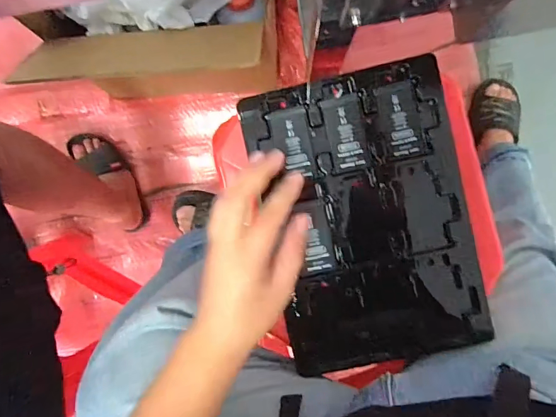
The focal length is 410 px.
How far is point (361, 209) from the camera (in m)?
0.464
